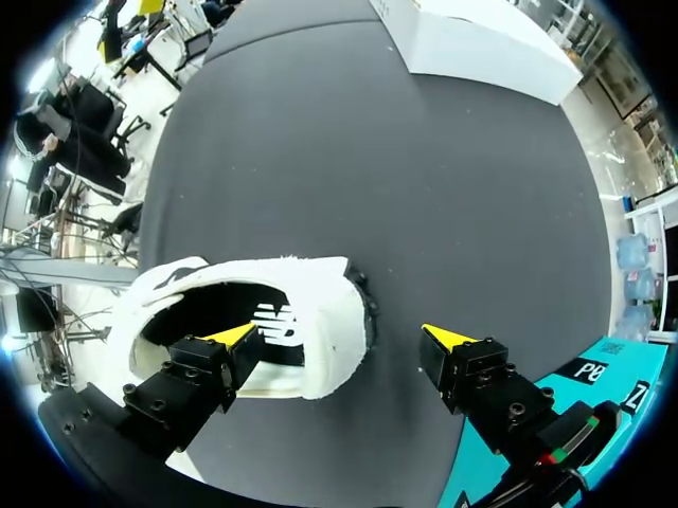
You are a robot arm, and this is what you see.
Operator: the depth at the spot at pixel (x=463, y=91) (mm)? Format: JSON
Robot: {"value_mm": 199}
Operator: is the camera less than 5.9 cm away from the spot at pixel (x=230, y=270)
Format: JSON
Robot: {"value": false}
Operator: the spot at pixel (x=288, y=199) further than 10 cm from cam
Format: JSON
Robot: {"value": true}
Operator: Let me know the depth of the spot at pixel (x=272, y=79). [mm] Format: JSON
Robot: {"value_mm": 231}
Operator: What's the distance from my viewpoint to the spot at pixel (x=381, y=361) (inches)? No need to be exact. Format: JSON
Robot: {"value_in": 7}
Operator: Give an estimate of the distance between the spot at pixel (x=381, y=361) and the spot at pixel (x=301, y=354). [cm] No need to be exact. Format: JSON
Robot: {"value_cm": 8}
